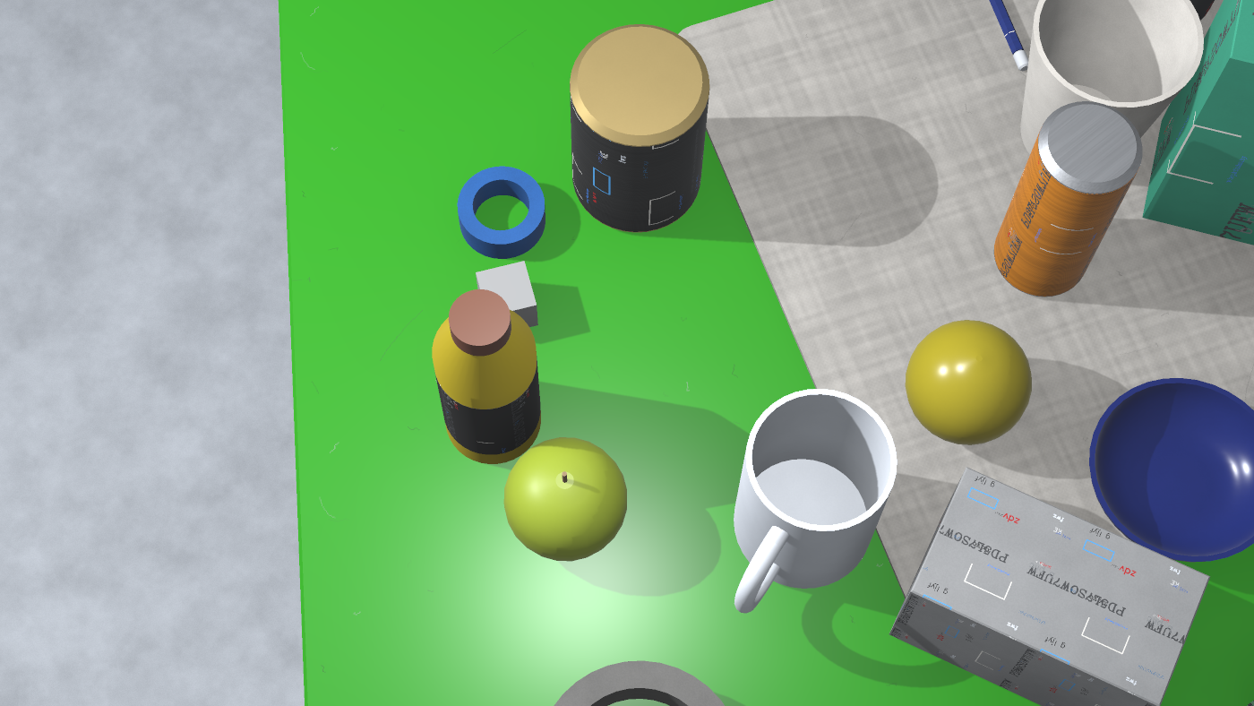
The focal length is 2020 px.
Using depth, how far is the bowl near x=1178, y=469 from the can near x=1067, y=197? Use centimetres.
It comes to 17.4cm.
Tell me how far into the scene the bowl near x=1178, y=469 sits, measured from the camera. Use centimetres.
Depth: 109.4cm.
Depth to point x=1184, y=57, please. Use centimetres.
109.5cm from the camera.
Which of point x=259, y=385 and the can near x=1067, y=197 is at the greater distance from the camera?
I think point x=259, y=385.
Which of these is closer to the viewer: point x=831, y=296 or the box near x=1048, y=601?
The box near x=1048, y=601.
From this vantage point, how far off is the mug near x=811, y=482? Use centimetres.
Estimated at 108.9cm.
How far away from the viewer does point x=433, y=324 sit? Use centimetres.
Roughly 112.9cm from the viewpoint.
Is point x=751, y=512 nearer than 200cm to the camera or not? True or false?
True
